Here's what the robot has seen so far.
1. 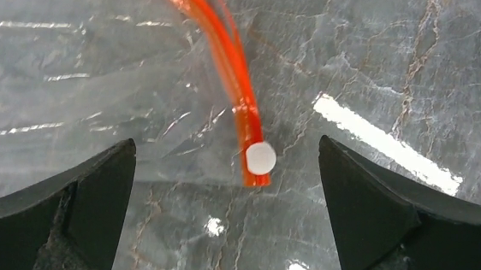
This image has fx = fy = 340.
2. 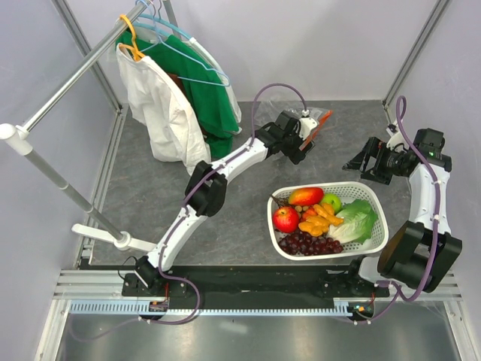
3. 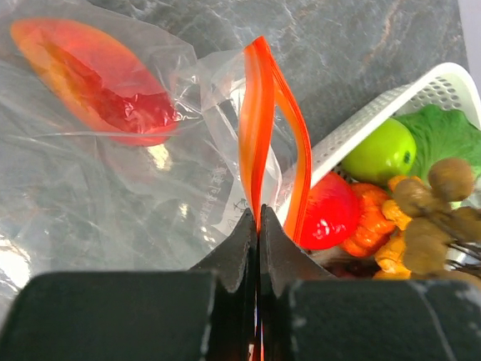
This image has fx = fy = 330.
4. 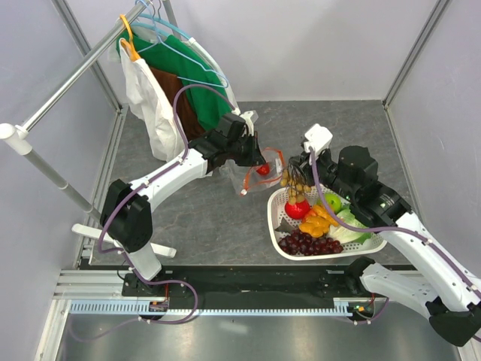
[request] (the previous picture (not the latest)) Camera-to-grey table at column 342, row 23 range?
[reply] The scene depth at the grey table at column 342, row 23 is 15.1in.
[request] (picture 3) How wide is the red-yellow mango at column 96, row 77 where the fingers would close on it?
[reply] A grasp on the red-yellow mango at column 96, row 77 requires a jaw opening of about 2.5in.
